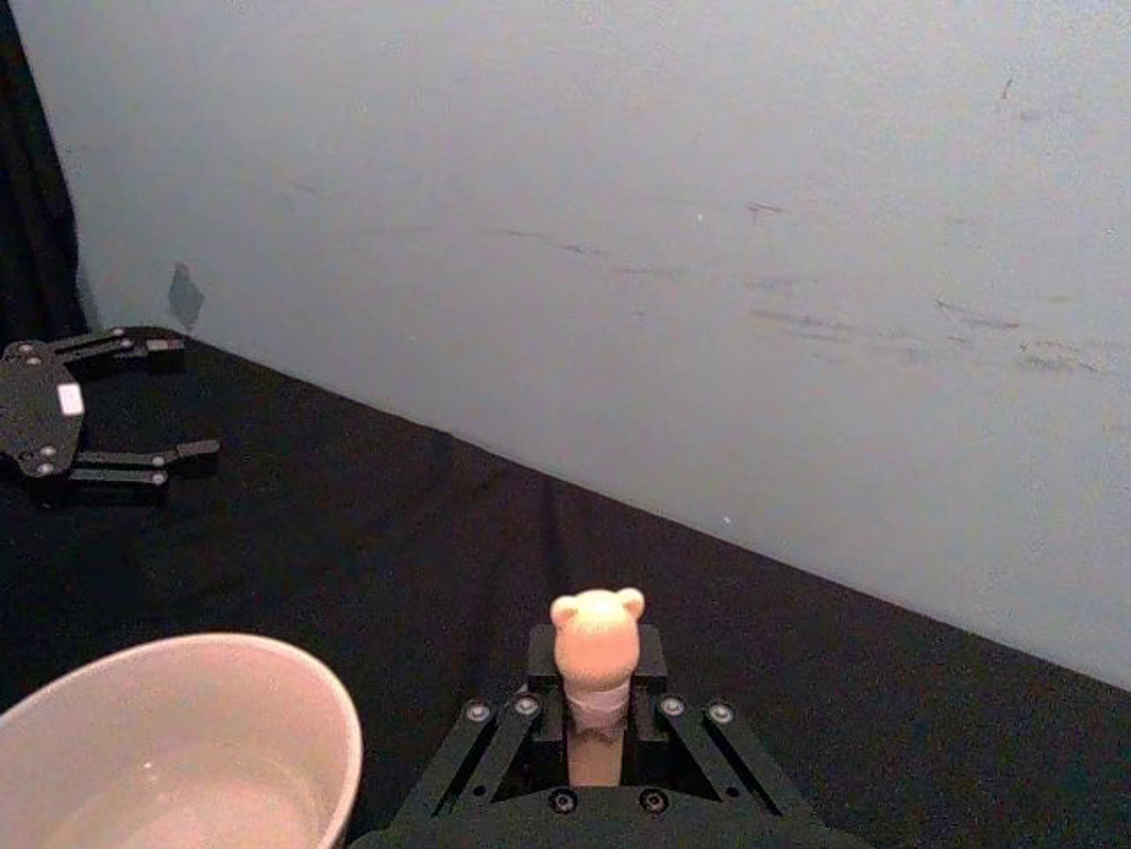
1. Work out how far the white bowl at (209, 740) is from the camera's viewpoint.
The estimated depth of the white bowl at (209, 740) from the camera is 282 mm.
